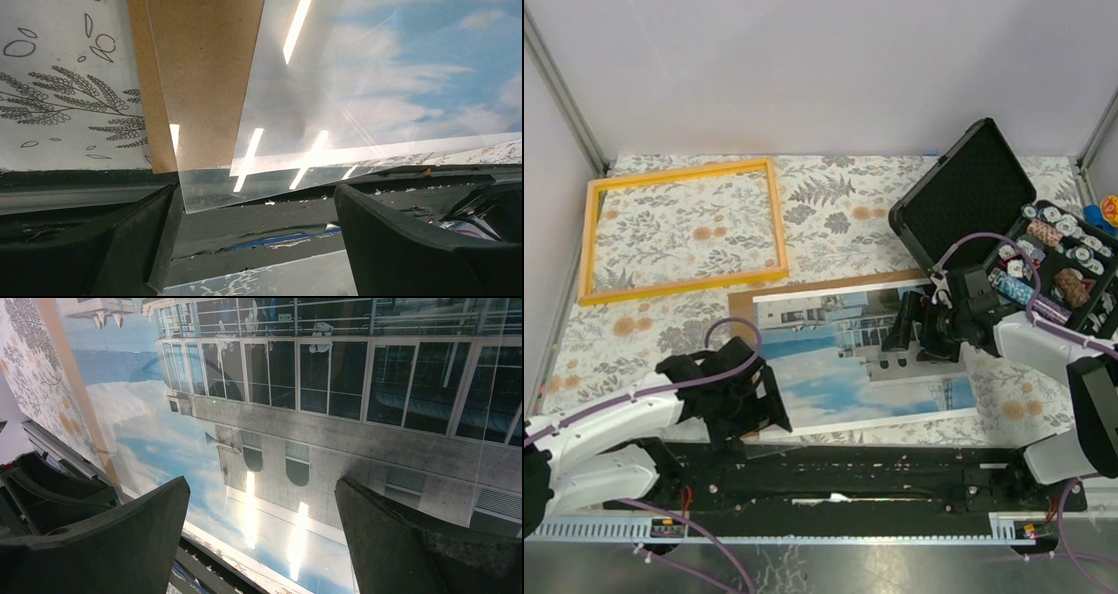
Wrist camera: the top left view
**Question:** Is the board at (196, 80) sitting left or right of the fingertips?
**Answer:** left

